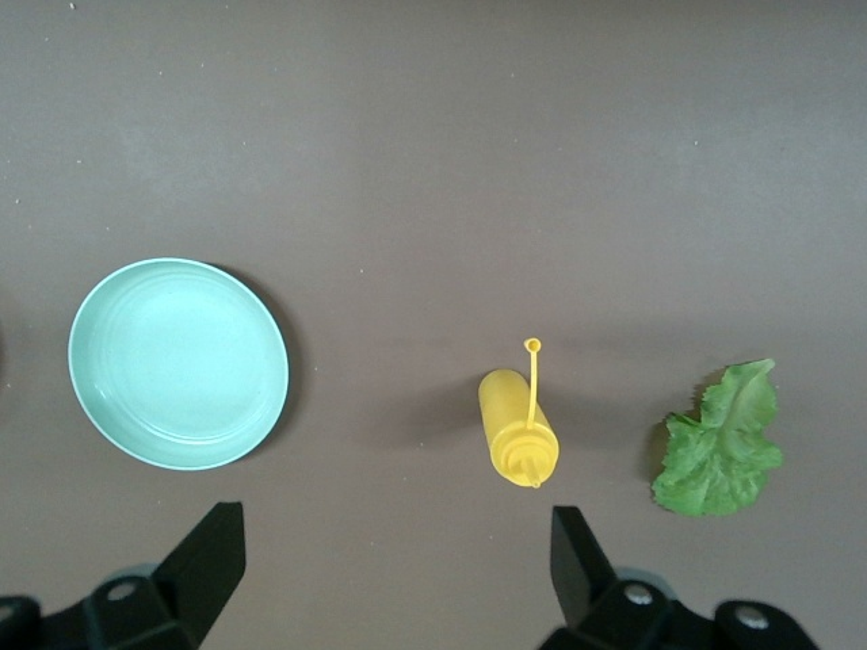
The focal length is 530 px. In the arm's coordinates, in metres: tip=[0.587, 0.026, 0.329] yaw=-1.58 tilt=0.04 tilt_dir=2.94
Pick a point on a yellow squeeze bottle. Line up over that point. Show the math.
Yellow squeeze bottle: pixel (522, 440)
Spot straight below the gripper: (424, 335)
Gap right in the picture ≈ 0.067 m
Gap up in the picture ≈ -0.047 m
Picture right, in the arm's axes = (cos(yaw), sin(yaw)) = (cos(-1.58), sin(-1.58)) = (-0.009, -1.000)
Picture up, in the arm's axes = (-sin(yaw), cos(yaw)) = (1.000, -0.009)
Move = gap right × picture right + gap up × picture up = 0.067 × (-0.009, -1.000) + (-0.047) × (1.000, -0.009) = (-0.048, -0.067) m
New position = tip + move = (0.587, 0.026) + (-0.048, -0.067) = (0.539, -0.041) m
Length of the move = √((-0.048)² + (-0.067)²) = 0.082 m
Lined up before the move (within 0.02 m)? 0.082 ≥ 0.02, so no
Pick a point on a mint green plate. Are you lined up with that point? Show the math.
Mint green plate: pixel (179, 362)
Spot straight below the gripper: (424, 335)
Gap right in the picture ≈ -0.232 m
Gap up in the picture ≈ -0.023 m
Picture right, in the arm's axes = (cos(yaw), sin(yaw)) = (cos(-1.58), sin(-1.58)) = (-0.009, -1.000)
Picture up, in the arm's axes = (-sin(yaw), cos(yaw)) = (1.000, -0.009)
Move = gap right × picture right + gap up × picture up = -0.232 × (-0.009, -1.000) + (-0.023) × (1.000, -0.009) = (-0.021, 0.232) m
New position = tip + move = (0.587, 0.026) + (-0.021, 0.232) = (0.566, 0.258) m
Length of the move = √((-0.021)² + 0.232²) = 0.233 m
Lined up (within 0.02 m)? 0.233 ≥ 0.02, so no
